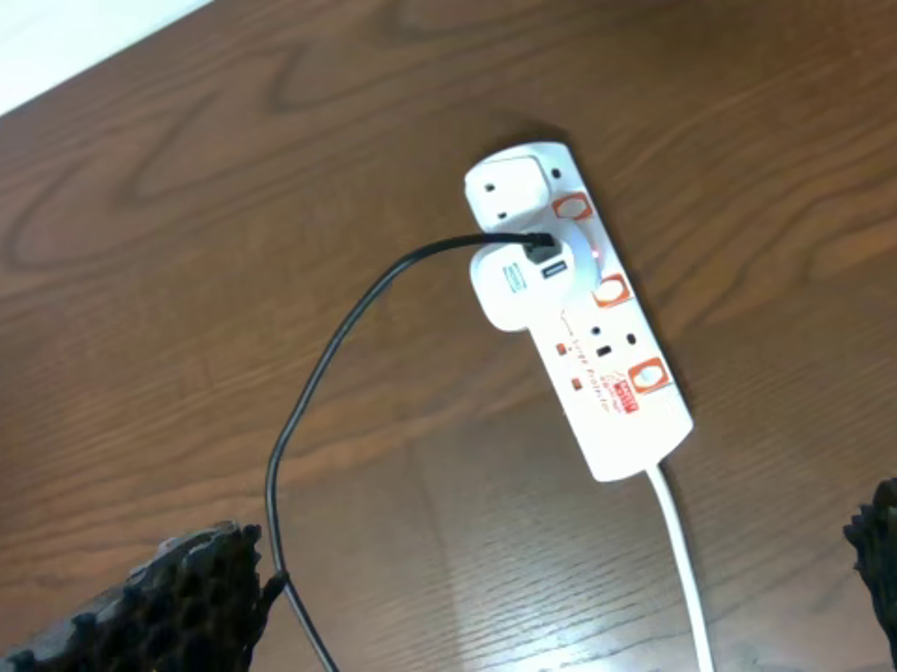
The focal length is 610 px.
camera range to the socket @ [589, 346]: 0.35 meters
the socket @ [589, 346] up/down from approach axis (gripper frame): down: 0.08 meters
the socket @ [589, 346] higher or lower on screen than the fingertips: higher
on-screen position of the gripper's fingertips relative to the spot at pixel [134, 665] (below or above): above
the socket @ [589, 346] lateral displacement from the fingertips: right: 0.03 meters
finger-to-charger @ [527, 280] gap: 0.24 meters
